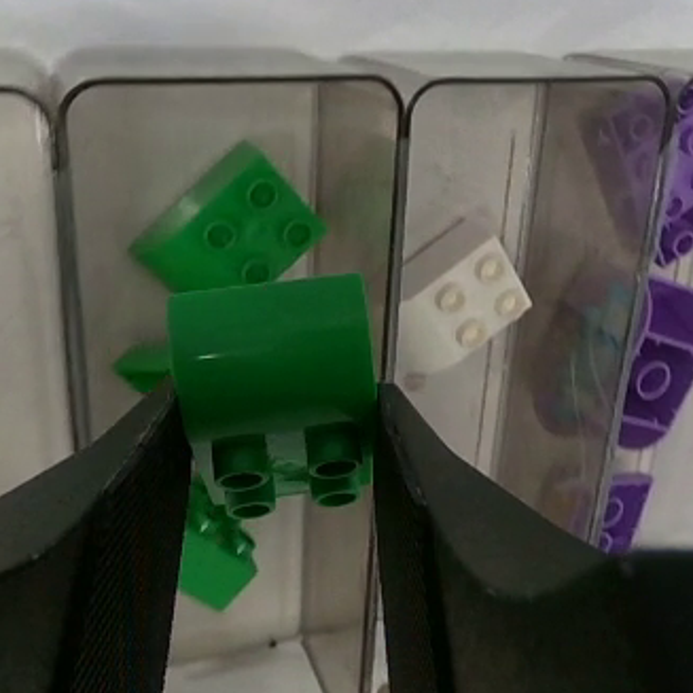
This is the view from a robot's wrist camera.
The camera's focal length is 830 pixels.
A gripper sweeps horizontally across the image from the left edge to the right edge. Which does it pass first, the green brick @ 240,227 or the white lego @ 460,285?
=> The green brick
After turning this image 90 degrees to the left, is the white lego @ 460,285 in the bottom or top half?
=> Top
